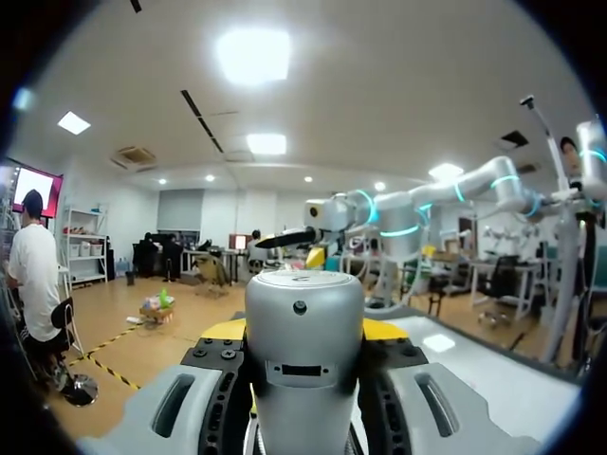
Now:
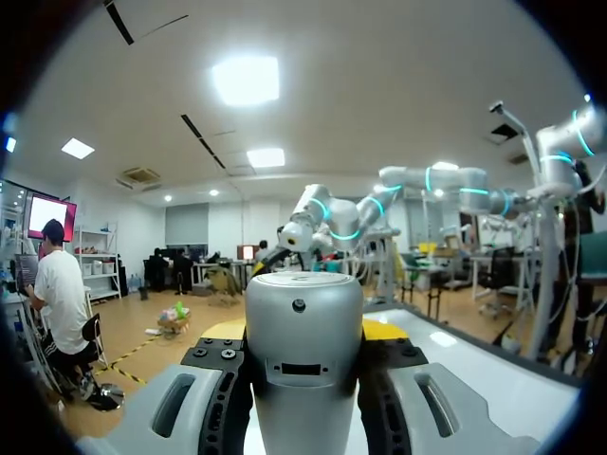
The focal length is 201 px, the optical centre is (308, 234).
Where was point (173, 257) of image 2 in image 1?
[163, 242]
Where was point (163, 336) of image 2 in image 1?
[144, 325]
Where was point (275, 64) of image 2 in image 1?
[286, 41]
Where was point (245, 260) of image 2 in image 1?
[236, 249]
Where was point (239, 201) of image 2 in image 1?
[235, 188]
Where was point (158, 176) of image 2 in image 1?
[154, 157]
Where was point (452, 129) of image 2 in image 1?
[463, 130]
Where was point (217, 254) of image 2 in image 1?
[209, 242]
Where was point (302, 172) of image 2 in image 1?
[302, 163]
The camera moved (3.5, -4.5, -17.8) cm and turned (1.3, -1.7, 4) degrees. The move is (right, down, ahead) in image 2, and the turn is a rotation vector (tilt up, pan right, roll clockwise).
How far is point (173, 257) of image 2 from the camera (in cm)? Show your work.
Match in image 1: (163, 242)
Lens distortion: too large to triangulate
Depth ≈ 450.0 cm
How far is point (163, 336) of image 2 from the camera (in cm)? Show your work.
Match in image 1: (144, 325)
Lens distortion: too large to triangulate
Depth ≈ 176.2 cm
